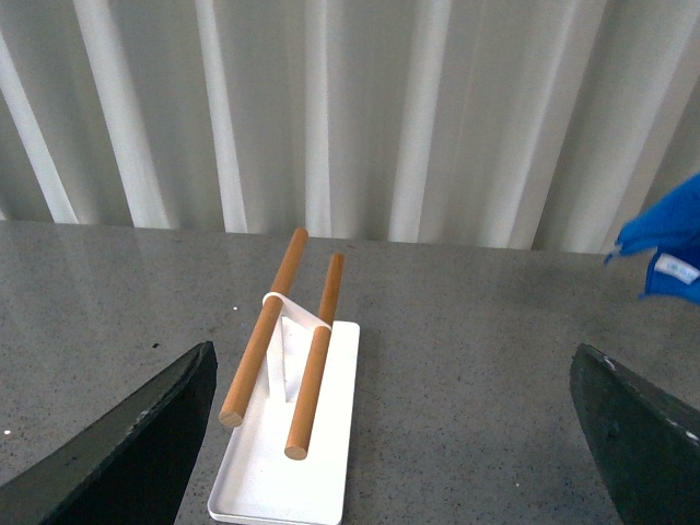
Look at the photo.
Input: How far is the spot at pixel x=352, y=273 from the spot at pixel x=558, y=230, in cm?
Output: My estimate is 36.5 cm.
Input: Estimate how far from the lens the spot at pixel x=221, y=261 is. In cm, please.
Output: Approximately 66.1 cm.
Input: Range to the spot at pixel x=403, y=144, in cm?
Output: The spot at pixel x=403, y=144 sits about 64.1 cm away.
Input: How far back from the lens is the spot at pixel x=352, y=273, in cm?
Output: It's roughly 64.8 cm from the lens.
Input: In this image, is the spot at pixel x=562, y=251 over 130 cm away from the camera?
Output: no
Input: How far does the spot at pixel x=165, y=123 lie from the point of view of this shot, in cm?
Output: It's 65.7 cm away.
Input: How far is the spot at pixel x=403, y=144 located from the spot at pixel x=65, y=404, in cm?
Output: ~52.4 cm
